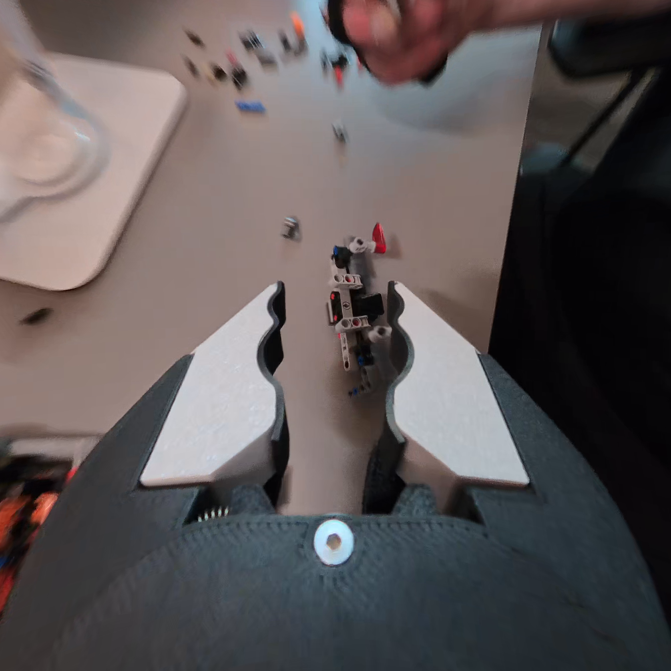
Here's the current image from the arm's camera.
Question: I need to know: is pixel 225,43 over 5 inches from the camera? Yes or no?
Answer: yes

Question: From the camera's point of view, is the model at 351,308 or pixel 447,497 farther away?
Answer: model at 351,308

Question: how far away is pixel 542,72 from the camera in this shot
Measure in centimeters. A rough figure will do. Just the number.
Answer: 121

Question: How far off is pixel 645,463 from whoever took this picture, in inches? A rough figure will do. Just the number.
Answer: 10

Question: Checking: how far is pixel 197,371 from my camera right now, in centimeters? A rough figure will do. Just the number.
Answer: 9

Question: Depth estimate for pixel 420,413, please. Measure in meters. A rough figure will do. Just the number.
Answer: 0.08

